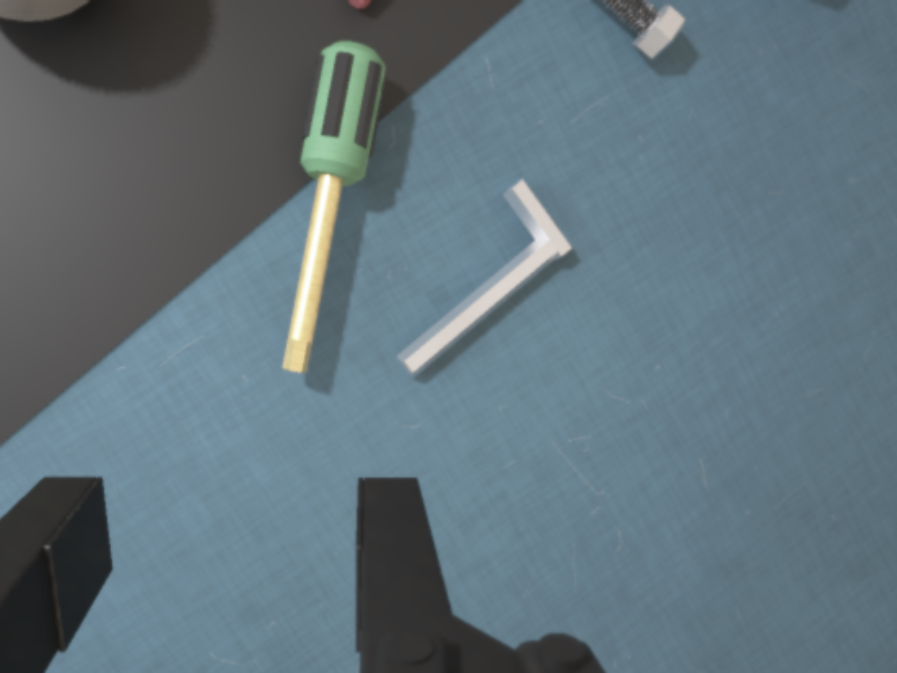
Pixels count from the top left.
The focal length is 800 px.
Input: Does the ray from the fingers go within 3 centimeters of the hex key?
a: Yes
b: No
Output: b
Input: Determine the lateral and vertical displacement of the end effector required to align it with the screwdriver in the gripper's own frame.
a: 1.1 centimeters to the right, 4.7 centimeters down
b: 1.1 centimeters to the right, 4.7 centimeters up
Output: b
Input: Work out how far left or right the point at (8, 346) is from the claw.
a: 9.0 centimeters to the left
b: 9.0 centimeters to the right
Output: a
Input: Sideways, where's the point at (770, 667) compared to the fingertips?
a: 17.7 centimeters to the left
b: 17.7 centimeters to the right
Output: b
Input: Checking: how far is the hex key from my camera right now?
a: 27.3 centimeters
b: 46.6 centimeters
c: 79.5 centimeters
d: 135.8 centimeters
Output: a
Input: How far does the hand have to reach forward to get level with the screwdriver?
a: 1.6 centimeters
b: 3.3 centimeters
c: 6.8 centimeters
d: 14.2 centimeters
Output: d
